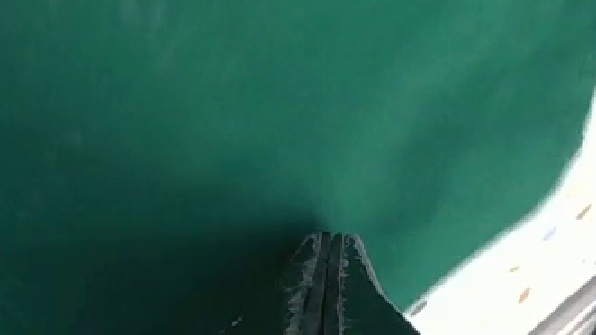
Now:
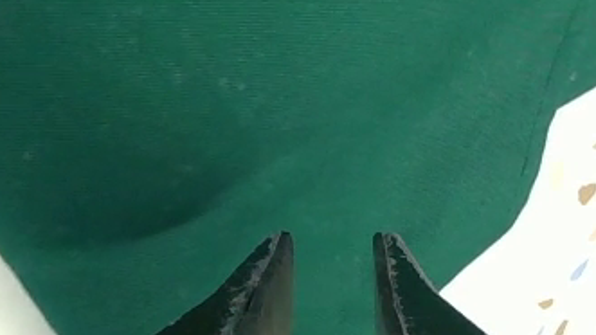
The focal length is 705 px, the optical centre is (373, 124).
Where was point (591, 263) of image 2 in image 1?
[564, 224]
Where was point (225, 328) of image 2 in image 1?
on the gripper
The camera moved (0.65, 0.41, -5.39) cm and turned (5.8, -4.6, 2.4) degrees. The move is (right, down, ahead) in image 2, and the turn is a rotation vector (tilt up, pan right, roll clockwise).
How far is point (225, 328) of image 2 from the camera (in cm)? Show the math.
In image 1: it moves with the camera, so can't triangulate
Estimated depth ≈ 9.3 cm
